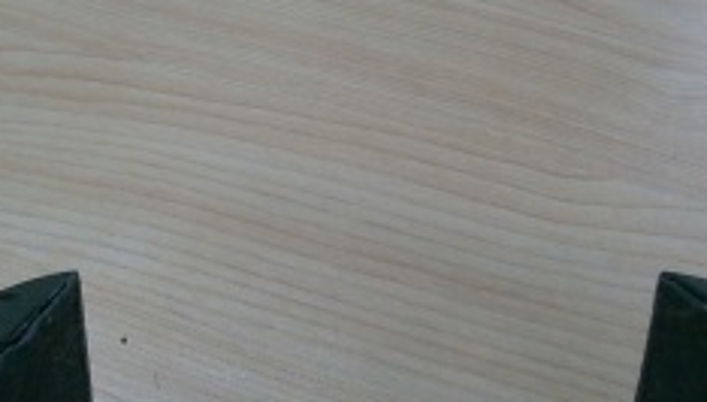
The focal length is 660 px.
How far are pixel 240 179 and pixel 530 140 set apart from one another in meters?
0.089

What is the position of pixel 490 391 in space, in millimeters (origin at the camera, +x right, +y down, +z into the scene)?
(31, 43, 148)

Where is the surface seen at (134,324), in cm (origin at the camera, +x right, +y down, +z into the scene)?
(-5.4, 3.0, 15.6)

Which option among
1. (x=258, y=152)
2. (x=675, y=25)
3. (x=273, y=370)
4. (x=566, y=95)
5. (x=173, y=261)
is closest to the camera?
(x=273, y=370)

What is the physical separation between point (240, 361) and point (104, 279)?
0.146ft

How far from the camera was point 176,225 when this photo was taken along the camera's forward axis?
178 millimetres

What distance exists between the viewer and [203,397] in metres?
0.143

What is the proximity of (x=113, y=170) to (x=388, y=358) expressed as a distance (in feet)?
0.328

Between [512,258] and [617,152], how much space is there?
0.183 ft

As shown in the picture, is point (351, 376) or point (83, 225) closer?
point (351, 376)

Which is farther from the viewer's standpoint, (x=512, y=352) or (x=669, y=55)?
(x=669, y=55)

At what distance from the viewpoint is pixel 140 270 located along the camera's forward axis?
6.60 inches

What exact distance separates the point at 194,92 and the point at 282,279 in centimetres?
8.3

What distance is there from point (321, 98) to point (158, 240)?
7.4cm

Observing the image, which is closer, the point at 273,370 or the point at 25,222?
the point at 273,370

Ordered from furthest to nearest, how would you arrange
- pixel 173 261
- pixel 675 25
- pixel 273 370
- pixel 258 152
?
pixel 675 25, pixel 258 152, pixel 173 261, pixel 273 370

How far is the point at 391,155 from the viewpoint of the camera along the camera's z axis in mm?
200

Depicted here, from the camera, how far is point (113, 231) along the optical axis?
0.176 meters

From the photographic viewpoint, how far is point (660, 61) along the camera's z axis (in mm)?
237

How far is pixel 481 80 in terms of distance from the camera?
227mm

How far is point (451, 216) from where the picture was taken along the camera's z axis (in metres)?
0.184

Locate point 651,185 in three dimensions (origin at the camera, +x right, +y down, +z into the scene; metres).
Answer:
(0.085, -0.004, 0.195)

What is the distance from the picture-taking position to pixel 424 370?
0.151 meters
